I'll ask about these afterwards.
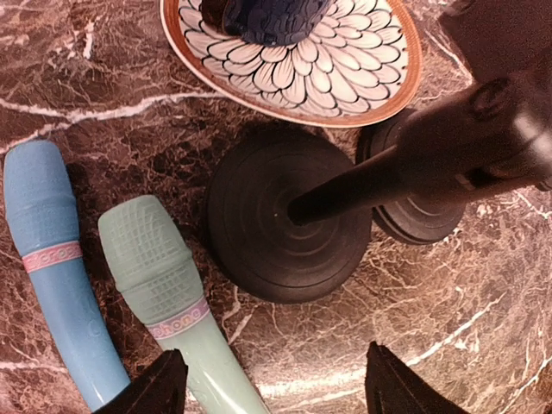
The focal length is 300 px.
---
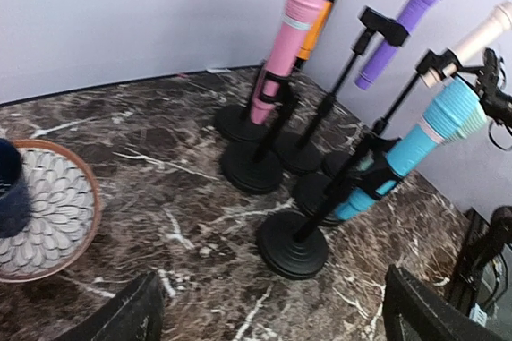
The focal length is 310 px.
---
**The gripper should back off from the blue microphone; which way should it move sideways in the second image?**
Left

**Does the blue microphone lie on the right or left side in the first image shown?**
Left

